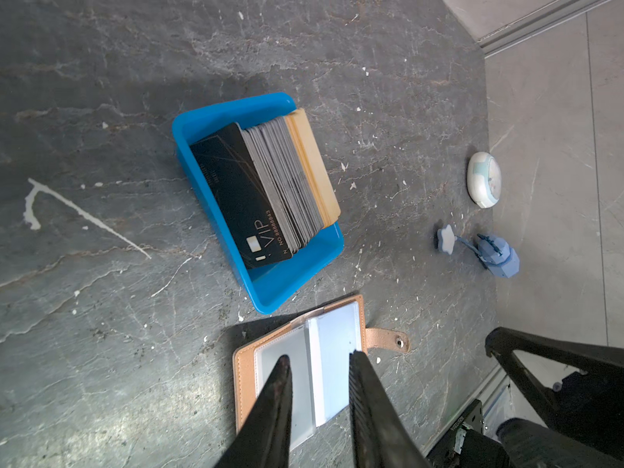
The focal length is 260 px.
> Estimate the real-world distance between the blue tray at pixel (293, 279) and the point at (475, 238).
19.5 inches
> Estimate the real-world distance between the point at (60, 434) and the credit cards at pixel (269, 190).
6.8 inches
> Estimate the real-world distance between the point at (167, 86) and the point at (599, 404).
13.3 inches
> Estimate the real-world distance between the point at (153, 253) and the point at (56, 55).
4.7 inches
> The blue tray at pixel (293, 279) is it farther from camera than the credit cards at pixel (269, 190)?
Yep
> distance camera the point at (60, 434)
6.1 inches
